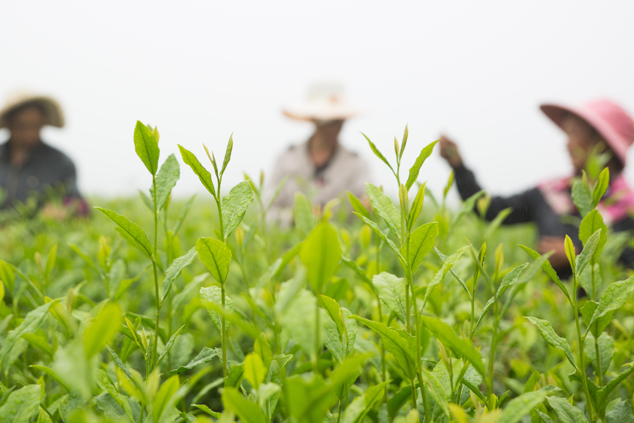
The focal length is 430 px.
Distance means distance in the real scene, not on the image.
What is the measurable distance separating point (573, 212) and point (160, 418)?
3.08 m

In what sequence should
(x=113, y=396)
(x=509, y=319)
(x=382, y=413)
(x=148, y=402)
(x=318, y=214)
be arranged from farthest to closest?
(x=509, y=319) → (x=318, y=214) → (x=382, y=413) → (x=113, y=396) → (x=148, y=402)

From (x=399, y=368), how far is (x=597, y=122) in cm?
285

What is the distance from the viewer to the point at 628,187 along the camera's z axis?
9.89ft

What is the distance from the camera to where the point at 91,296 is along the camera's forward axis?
1564mm

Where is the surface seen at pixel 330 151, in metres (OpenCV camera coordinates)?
(0.15, -0.70, 4.96)

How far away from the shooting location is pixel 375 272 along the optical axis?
3.13 ft

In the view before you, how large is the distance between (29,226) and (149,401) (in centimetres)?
286

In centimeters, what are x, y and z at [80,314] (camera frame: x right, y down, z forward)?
(-47, 21, 84)

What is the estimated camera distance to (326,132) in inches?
196

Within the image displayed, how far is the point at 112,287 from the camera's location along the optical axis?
38.7 inches

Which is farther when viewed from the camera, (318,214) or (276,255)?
(276,255)

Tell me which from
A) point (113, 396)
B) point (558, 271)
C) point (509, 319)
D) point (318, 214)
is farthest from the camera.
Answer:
point (558, 271)

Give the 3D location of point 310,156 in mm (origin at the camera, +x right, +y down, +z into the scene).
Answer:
(-86, -646, 4982)

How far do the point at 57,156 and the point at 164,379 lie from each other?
4601 mm

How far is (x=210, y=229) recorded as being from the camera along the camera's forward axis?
7.74 ft

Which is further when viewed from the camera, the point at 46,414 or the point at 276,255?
the point at 276,255

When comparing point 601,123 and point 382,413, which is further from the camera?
point 601,123

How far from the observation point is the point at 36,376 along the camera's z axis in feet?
3.41

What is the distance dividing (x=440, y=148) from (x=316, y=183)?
2206mm

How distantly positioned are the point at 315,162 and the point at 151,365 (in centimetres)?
429

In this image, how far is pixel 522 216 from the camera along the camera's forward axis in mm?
3521

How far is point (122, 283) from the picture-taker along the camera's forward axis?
815 millimetres
